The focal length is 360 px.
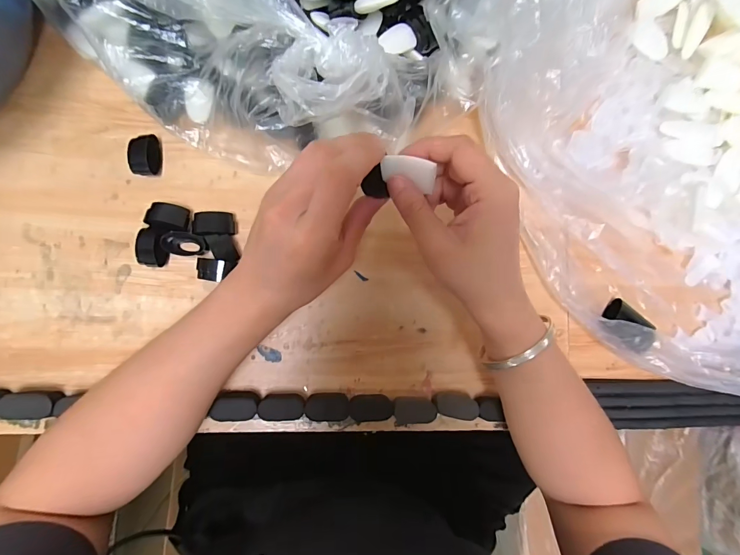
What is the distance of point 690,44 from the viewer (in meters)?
0.347

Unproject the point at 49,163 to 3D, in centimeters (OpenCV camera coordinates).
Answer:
(-27.0, -9.6, 30.5)

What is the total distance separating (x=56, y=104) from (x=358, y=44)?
0.940ft

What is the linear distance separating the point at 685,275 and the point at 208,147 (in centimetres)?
47.2

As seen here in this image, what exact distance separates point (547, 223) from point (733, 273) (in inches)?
8.17

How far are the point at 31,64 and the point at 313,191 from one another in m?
0.324

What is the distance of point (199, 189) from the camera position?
31.9 cm

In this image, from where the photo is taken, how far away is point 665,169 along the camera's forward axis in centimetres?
33.2

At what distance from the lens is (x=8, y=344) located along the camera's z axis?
0.290 m

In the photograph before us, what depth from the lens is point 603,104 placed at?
1.169ft

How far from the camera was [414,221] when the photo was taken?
228mm

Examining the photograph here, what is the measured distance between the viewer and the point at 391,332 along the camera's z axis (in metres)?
0.325

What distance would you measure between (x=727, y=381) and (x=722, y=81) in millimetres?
279

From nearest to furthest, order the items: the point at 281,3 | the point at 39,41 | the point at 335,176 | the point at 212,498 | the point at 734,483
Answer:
the point at 335,176
the point at 281,3
the point at 39,41
the point at 212,498
the point at 734,483

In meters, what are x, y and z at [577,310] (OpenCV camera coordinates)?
(0.193, 0.031, 0.336)

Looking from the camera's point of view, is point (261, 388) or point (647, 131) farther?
point (647, 131)

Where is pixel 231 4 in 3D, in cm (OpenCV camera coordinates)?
(-8.5, -16.8, 22.2)

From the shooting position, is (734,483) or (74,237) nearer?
(74,237)

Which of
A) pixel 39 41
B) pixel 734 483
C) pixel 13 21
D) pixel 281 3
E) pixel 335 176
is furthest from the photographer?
pixel 734 483

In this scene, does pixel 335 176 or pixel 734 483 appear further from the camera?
pixel 734 483

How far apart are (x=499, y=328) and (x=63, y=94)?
0.406 m

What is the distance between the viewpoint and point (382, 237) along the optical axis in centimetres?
32.8

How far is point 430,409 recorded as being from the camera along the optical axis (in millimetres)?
310
